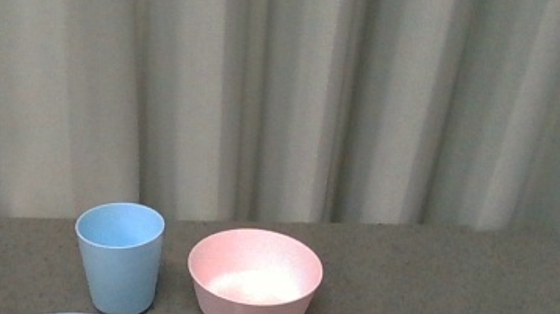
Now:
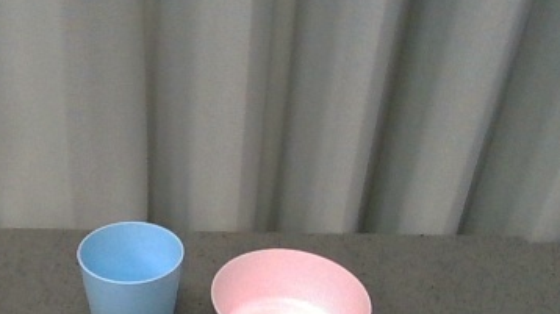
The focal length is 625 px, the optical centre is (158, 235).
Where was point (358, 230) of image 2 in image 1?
[326, 220]
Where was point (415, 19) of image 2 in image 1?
[367, 35]
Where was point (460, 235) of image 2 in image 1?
[416, 224]
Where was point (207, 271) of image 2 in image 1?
[189, 252]
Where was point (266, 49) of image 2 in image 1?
[239, 60]
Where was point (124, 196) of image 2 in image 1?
[118, 189]
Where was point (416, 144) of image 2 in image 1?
[373, 143]
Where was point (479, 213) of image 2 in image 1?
[432, 205]
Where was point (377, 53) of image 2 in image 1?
[333, 64]
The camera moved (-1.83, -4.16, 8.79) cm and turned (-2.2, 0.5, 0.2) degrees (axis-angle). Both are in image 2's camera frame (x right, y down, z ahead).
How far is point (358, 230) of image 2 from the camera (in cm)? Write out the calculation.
In image 1: (326, 220)
Lens distortion: small
With the camera's turn undone = (326, 220) rotated by (2.2, -0.5, -0.2) degrees = (320, 195)
Shift in x = 320 - 358 = -38 px
Pixels from centre = 320 - 158 = 162 px
Depth = (focal length · move right - pixels from centre · move ahead) / shift = (625 · (-1.83) - 162 · 8.79) / (-38) = (-1143.75 - 1423.98) / (-38) = -2567.73 / (-38) = 67.6 cm
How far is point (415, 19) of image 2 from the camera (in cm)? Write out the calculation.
In image 1: (367, 35)
Lens distortion: small
With the camera's turn undone = (367, 35) rotated by (2.2, -0.5, -0.2) degrees = (363, 8)
Shift in x = 363 - 415 = -52 px
Pixels from centre = 363 - 158 = 205 px
Depth = (focal length · move right - pixels from centre · move ahead) / shift = (625 · (-1.83) - 205 · 8.79) / (-52) = (-1143.75 - 1801.95) / (-52) = -2945.7 / (-52) = 56.6 cm
